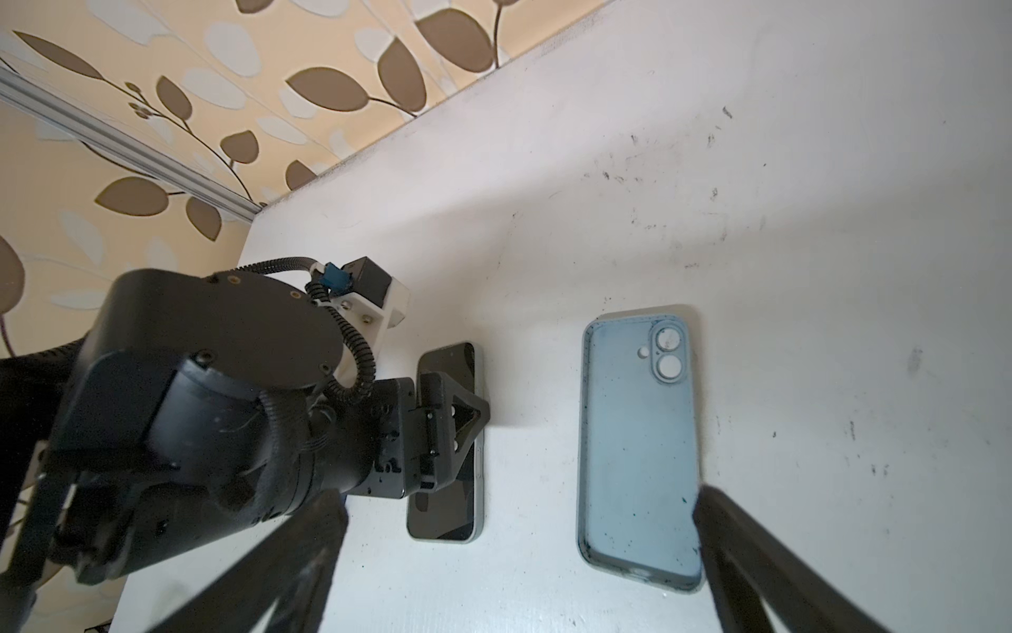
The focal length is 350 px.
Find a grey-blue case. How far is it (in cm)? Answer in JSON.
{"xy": [638, 539], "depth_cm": 21.2}
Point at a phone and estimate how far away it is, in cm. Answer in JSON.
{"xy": [444, 512], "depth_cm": 28.6}
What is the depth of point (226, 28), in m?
0.47
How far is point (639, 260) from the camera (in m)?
0.27
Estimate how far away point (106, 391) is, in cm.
12.6
